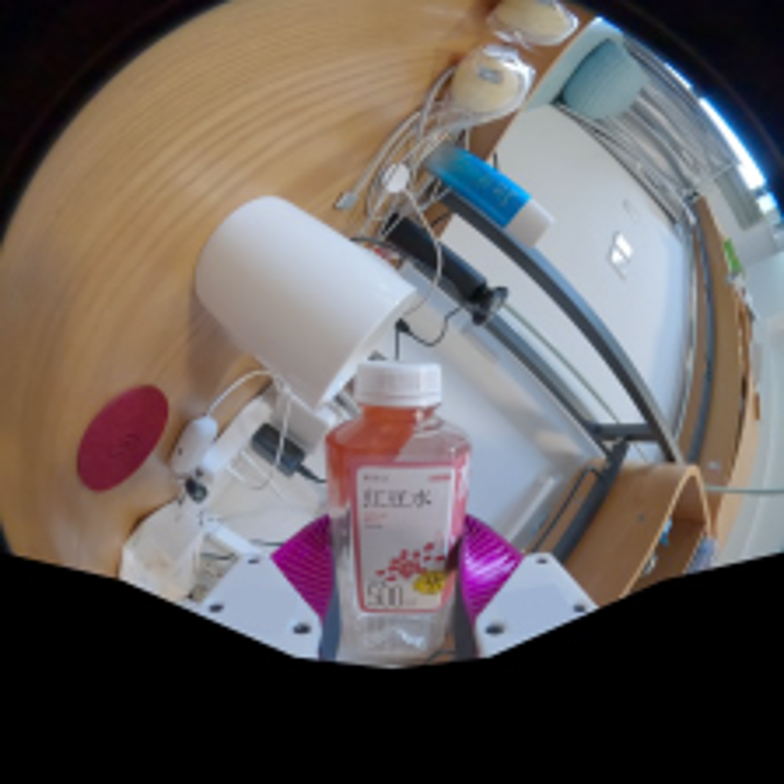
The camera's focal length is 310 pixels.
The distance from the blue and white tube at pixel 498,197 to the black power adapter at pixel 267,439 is 34.3 centimetres.
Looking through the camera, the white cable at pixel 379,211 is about 24.8 centimetres away.
